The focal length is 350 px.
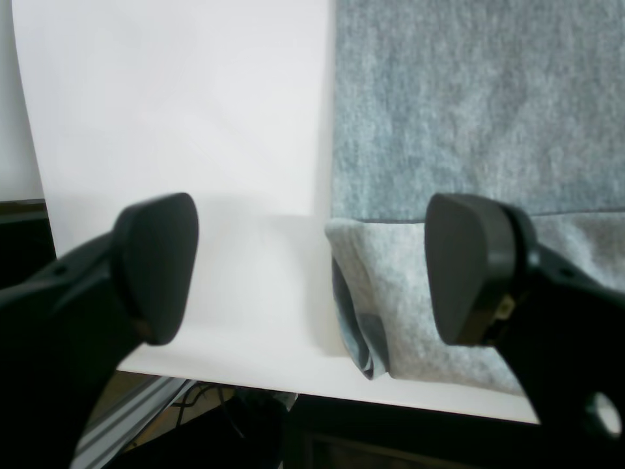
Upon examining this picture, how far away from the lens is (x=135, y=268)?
0.249ft

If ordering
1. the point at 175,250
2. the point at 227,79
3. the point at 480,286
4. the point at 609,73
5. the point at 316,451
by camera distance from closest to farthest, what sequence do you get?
the point at 480,286 → the point at 175,250 → the point at 609,73 → the point at 227,79 → the point at 316,451

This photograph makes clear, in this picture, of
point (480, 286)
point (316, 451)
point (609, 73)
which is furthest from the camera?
point (316, 451)

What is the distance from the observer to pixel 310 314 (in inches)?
9.08

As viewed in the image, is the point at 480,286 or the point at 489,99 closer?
the point at 480,286

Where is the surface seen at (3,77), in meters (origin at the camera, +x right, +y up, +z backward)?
(-0.365, 0.186, -0.422)

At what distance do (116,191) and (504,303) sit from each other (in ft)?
0.910

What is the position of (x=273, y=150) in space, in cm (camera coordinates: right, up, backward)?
(-2.4, 5.2, -22.1)

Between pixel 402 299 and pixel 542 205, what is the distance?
85 millimetres

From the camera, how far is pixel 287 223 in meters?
0.226

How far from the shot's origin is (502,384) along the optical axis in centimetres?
17.3

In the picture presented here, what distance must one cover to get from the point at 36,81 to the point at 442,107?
0.300 metres

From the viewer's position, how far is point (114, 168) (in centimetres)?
26.7

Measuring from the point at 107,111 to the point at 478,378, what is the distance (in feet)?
0.973

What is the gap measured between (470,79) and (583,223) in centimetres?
8.9

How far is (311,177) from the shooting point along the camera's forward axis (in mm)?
215

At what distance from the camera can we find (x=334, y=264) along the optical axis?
208mm

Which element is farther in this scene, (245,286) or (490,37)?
(245,286)

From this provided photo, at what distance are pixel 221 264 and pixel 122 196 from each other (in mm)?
96

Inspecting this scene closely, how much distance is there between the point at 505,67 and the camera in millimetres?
169

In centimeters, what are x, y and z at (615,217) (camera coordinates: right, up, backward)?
(13.9, 0.8, -15.8)

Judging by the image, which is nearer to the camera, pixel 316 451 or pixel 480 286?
pixel 480 286

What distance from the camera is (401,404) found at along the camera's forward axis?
21.9 centimetres
